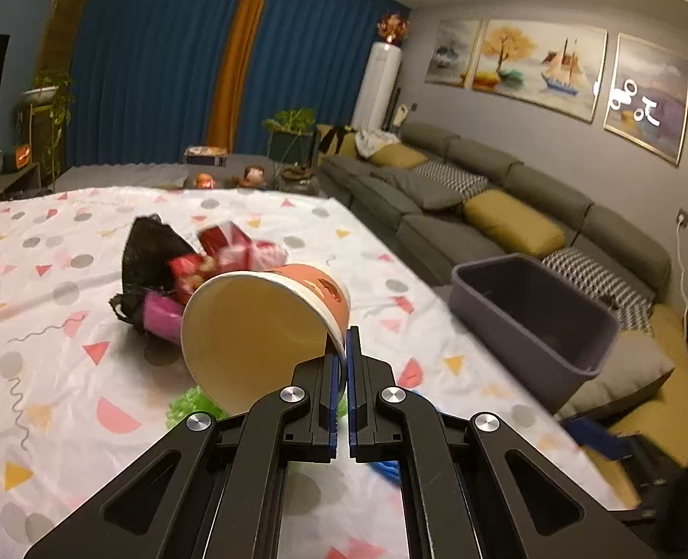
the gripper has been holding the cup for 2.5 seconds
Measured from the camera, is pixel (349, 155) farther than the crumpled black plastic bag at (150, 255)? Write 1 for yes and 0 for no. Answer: 1
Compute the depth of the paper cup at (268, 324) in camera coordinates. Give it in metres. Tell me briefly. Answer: 0.16 metres or so.
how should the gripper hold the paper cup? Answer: keep the grip light on its rim so the thin wall doesn't crush or bend.
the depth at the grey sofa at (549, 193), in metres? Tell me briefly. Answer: Close to 1.46 metres.
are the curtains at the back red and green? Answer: no, they're blue with an orange-brown section.
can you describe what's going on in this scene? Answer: a gripper is holding a tipped paper cup over a table with a patterned white cloth, with a few crumpled items lying nearby. it's in a living room with a long sofa along the right wall and framed pictures above it. plants and curtains are visible towards the back.
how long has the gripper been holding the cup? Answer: 2.5 seconds
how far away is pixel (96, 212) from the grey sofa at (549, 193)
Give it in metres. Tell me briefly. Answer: I'd say 2.02 metres.
